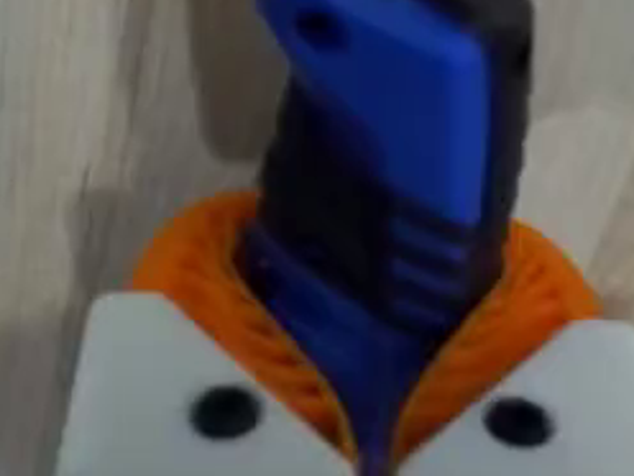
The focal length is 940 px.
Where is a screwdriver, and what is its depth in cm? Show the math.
Position in the image: (389, 152)
Opposite edges: (257, 210), (507, 227)
Size in the image = sqrt((507 - 257)^2 + (227 - 210)^2) = 251 px
Real size ≈ 4.7 cm
Distance = focal length * real size / size in the image = 940 * 4.7 / 251 = 17.6 cm
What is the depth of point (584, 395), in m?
0.148
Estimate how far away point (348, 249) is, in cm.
16.9
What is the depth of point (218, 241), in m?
0.177
